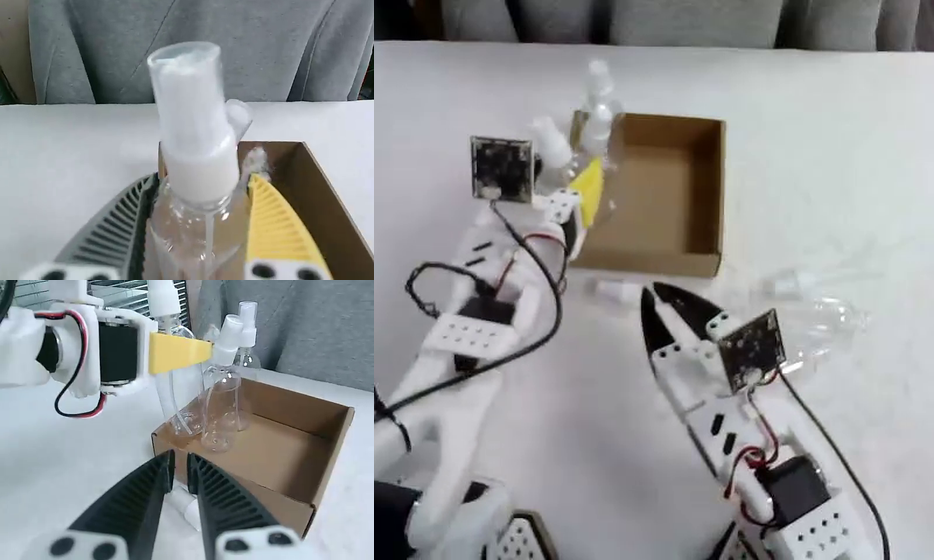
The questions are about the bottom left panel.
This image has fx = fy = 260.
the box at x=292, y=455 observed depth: 29.3 centimetres.
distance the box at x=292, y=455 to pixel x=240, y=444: 5.8 centimetres.
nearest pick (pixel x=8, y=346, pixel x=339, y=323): Pixel x=8, y=346.
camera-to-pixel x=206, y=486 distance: 10.7 centimetres.
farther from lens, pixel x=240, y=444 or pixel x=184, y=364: Pixel x=240, y=444.
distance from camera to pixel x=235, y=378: 26.1 centimetres.
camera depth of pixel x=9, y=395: 42.3 centimetres.
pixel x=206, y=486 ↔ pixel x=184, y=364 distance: 10.4 centimetres.
